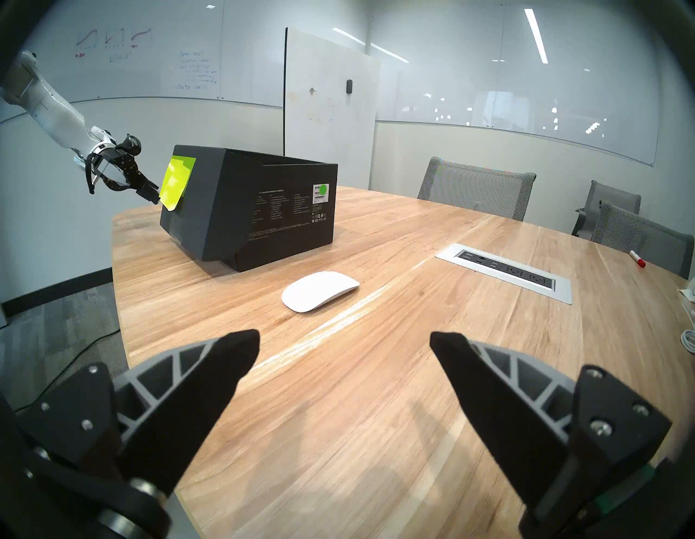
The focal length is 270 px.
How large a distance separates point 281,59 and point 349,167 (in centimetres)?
115.4

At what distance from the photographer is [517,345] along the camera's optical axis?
0.281 meters

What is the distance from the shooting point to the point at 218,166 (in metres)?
0.333

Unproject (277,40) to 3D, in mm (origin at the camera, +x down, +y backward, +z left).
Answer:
(-1889, -1988, 560)

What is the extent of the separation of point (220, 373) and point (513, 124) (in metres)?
2.793

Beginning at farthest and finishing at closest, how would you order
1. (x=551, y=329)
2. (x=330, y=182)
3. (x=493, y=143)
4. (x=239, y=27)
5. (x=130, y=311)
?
1. (x=493, y=143)
2. (x=239, y=27)
3. (x=330, y=182)
4. (x=551, y=329)
5. (x=130, y=311)

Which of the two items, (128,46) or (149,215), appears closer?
(149,215)

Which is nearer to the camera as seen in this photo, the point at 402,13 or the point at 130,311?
the point at 130,311

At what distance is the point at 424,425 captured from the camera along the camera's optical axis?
19.2 centimetres

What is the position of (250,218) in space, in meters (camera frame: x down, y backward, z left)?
(-0.065, -0.377, 0.135)

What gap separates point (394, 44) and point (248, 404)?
338.2 cm

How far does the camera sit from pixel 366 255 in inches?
19.30

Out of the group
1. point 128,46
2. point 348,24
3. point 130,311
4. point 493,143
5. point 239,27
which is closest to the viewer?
point 130,311

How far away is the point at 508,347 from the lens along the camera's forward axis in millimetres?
276

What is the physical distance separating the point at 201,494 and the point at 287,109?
2.335 m

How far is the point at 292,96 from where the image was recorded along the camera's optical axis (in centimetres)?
198.0

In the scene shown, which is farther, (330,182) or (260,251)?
(330,182)

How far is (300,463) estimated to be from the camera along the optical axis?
16.1 centimetres

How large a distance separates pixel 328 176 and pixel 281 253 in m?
0.162

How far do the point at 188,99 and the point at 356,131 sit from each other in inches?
59.83

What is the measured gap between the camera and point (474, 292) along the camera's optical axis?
1.277 feet

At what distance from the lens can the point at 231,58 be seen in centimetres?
181.2

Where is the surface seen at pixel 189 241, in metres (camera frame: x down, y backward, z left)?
(-0.031, -0.376, 0.230)
